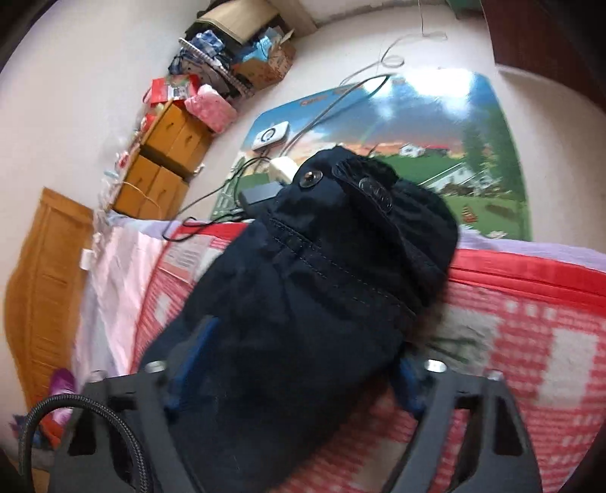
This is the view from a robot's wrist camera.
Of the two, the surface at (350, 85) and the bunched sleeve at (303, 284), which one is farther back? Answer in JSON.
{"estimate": "surface at (350, 85)"}

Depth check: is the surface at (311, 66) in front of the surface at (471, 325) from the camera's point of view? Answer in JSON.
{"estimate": false}

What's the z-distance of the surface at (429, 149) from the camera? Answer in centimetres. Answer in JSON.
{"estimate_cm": 22.9}

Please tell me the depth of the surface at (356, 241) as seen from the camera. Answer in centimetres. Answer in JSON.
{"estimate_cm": 8.9}

